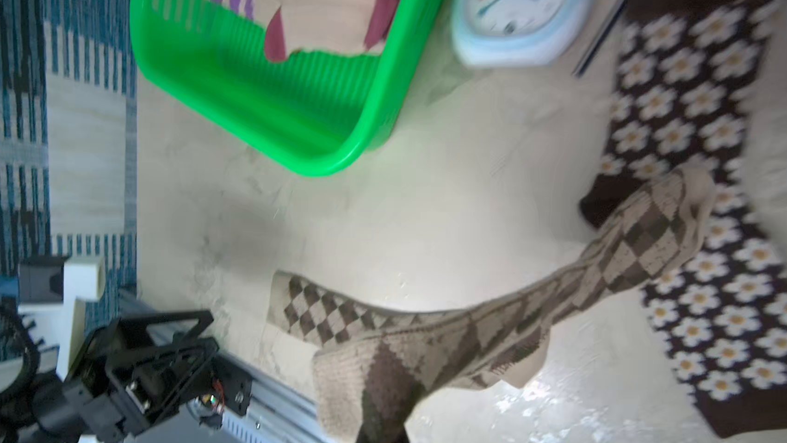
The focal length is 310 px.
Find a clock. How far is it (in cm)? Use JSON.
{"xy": [511, 27], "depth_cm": 24.6}
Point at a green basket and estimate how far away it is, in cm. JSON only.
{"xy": [313, 108], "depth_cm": 37.6}
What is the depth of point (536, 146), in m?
0.273
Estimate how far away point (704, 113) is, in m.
0.220
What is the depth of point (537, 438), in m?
0.298
